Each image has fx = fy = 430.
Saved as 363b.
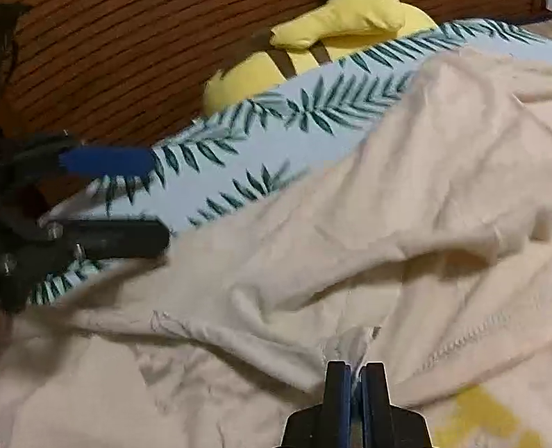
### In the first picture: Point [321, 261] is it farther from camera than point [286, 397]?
Yes

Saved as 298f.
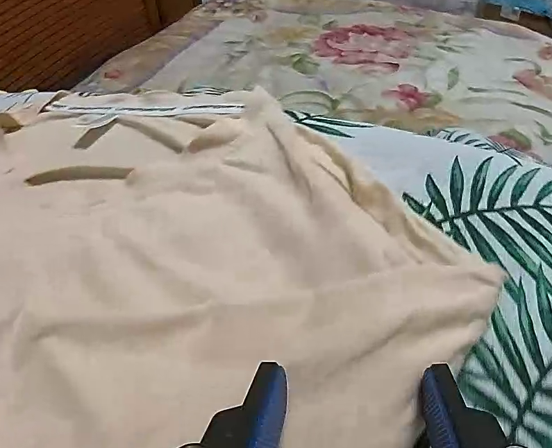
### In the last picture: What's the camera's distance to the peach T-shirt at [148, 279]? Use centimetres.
16.3

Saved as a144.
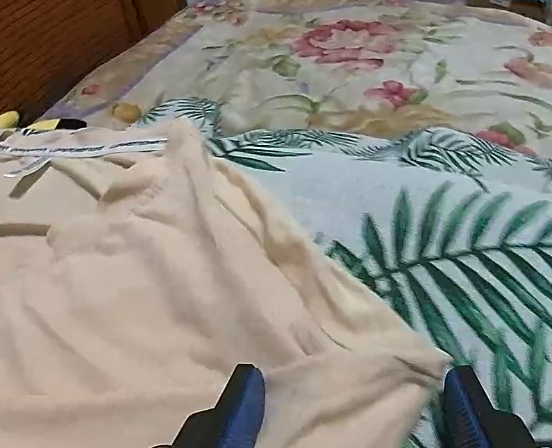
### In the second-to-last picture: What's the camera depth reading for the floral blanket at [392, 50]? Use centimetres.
89.3

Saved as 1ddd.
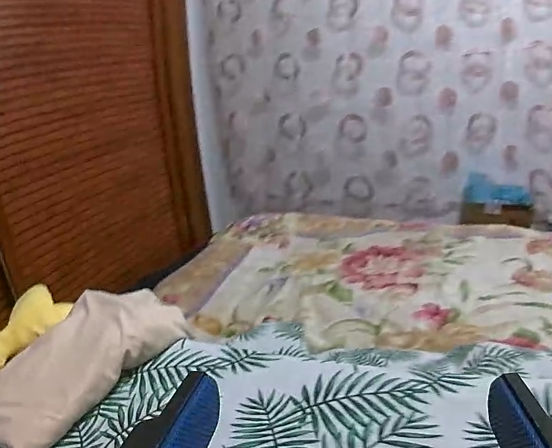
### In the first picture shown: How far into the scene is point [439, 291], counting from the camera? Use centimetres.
15.3

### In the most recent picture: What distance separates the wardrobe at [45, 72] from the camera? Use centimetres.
86.5

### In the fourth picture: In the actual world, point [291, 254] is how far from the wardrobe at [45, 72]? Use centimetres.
86.8

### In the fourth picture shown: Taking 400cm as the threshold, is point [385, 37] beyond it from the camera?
No

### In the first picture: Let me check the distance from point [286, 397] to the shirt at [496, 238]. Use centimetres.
10.0

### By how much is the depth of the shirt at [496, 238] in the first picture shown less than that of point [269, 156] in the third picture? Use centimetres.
3.9

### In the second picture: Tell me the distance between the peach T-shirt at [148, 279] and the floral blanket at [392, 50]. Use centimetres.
88.9

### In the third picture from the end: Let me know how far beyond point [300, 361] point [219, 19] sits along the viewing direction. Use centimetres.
98.7

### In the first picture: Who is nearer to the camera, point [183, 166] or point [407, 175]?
point [407, 175]

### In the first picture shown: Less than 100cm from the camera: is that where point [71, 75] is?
Yes

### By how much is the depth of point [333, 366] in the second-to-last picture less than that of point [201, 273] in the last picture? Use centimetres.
108.3

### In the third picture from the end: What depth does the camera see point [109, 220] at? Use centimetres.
19.1

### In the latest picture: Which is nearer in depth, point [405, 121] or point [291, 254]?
point [291, 254]

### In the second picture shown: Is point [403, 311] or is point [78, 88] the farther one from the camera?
point [78, 88]

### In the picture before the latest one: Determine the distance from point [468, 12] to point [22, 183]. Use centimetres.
113.0

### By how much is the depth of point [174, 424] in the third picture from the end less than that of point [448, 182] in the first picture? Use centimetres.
7.1

